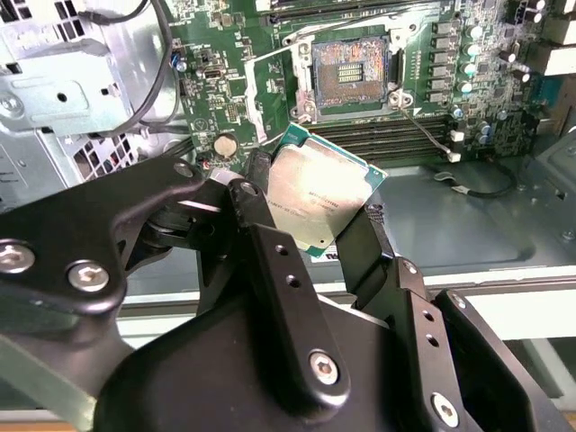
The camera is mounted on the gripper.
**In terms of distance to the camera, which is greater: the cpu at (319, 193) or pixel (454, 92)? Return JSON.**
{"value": "pixel (454, 92)"}

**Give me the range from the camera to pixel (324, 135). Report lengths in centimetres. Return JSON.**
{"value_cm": 31.6}

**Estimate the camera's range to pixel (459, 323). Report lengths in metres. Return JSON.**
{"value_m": 0.106}

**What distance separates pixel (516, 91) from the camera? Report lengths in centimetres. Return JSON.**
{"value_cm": 29.1}

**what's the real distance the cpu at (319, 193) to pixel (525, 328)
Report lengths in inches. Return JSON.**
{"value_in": 7.4}

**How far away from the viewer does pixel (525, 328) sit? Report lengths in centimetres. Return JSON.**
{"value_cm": 23.2}

